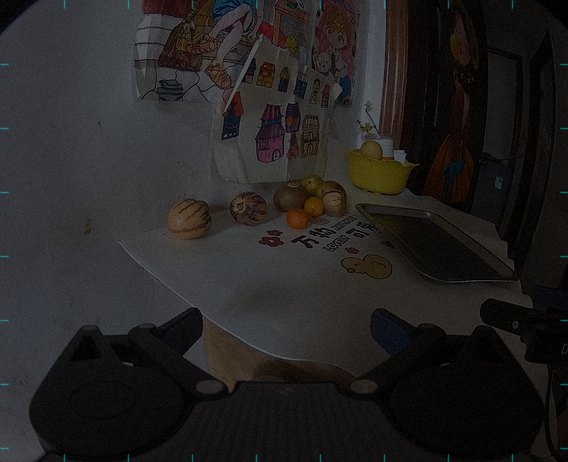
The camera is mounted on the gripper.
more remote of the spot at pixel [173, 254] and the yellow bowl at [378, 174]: The yellow bowl at [378, 174].
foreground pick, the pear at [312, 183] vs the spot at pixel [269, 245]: The spot at pixel [269, 245].
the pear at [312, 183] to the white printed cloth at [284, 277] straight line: 11.9 inches.
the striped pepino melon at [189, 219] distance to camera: 11.4 inches.
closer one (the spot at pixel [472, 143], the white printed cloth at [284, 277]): The white printed cloth at [284, 277].
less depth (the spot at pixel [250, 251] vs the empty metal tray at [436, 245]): The spot at pixel [250, 251].
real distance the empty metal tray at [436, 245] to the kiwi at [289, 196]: 10.3 inches.
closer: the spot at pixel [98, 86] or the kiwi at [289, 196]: The spot at pixel [98, 86].
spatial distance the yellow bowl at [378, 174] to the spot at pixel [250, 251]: 18.4 inches.
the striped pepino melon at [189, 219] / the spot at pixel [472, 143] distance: 60.8 inches.
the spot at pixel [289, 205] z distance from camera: 17.2 inches.
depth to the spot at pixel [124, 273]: 12.3 inches.
